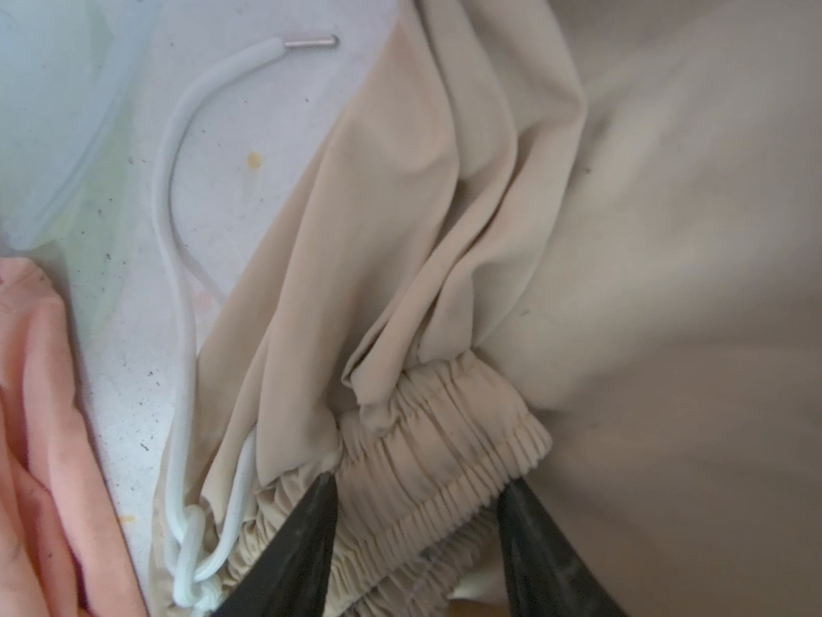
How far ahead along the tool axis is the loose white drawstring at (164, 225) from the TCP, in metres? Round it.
Around 0.08 meters
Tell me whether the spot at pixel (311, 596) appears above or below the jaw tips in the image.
Below
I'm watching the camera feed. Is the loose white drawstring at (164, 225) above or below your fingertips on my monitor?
Above
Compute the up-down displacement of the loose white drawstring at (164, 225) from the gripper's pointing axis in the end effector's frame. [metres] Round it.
0.05 meters up
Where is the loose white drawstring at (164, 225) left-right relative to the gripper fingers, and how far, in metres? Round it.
0.10 meters left
